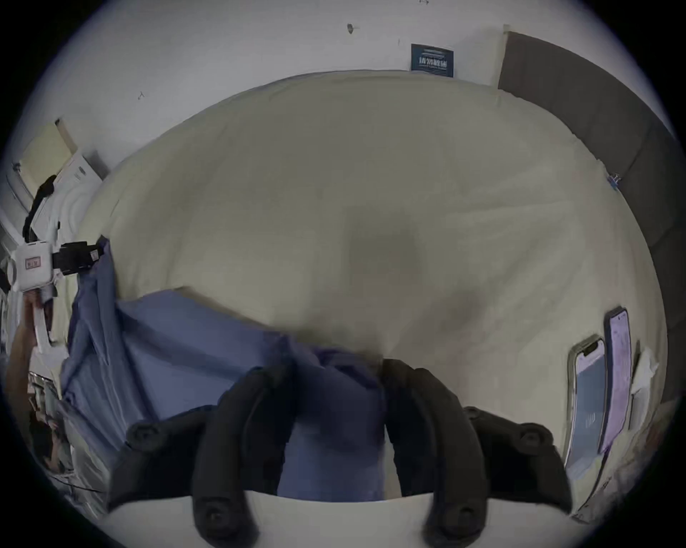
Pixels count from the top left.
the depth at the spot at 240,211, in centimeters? 16.1 cm
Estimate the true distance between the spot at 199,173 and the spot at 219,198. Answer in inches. 3.6 in
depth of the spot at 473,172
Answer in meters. 0.154 m
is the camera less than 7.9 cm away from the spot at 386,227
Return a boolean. False
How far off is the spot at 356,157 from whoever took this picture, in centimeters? 17.5 cm
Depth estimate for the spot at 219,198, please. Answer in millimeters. 174 mm
